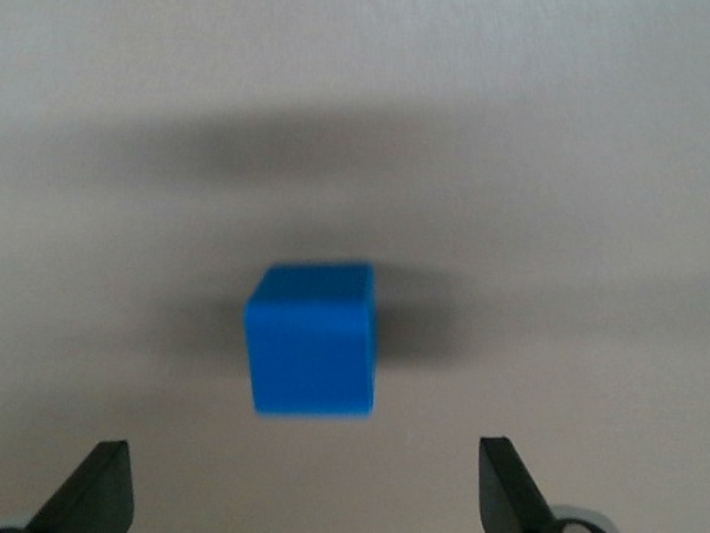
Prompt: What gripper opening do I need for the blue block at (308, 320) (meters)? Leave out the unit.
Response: 0.05

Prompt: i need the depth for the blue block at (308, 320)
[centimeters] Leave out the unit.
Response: 23

